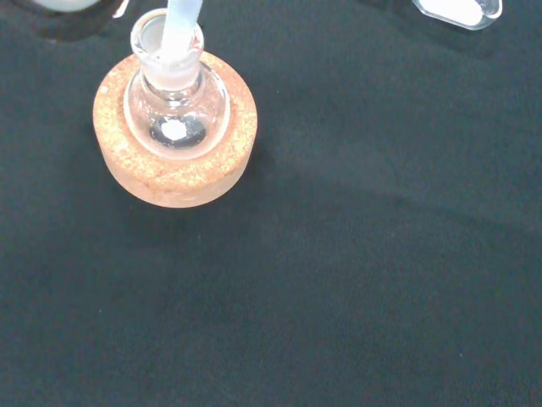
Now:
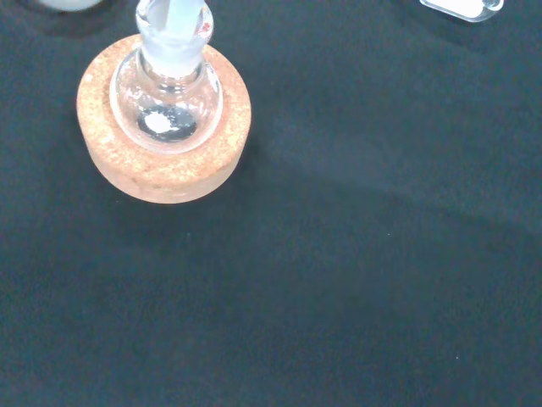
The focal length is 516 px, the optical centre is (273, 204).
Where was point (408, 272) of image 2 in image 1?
[411, 272]
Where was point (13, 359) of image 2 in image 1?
[32, 355]
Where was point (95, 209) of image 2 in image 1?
[109, 213]
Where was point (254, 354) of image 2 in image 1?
[262, 351]
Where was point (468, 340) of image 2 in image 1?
[471, 338]
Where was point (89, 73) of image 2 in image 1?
[104, 85]
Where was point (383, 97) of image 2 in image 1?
[385, 103]
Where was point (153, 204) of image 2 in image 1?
[165, 208]
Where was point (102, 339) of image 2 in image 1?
[116, 337]
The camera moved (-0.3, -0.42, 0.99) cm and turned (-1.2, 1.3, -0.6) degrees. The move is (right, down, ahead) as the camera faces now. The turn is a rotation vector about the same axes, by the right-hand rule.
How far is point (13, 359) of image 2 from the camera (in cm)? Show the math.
In image 1: (32, 355)
Lens distortion: small
Without the rotation = (32, 355) rotated by (1.2, -1.3, 0.6) degrees = (18, 342)
Disparity in y = 342 - 359 = -17 px
Pixels from centre = 342 - 204 = 138 px
Depth = (focal length * move down - pixels from centre * move ahead) / disparity = (516 * (-0.42) - 138 * 0.99) / (-17) = (-216.72 - 136.62) / (-17) = -353.34 / (-17) = 20.8 cm
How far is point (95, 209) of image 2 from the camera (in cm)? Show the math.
In image 1: (109, 213)
Lens distortion: small
Without the rotation = (109, 213) rotated by (1.2, -1.3, 0.6) degrees = (96, 200)
Disparity in y = 200 - 209 = -9 px, too small to triangulate
Depth by eye: about 24.4 cm
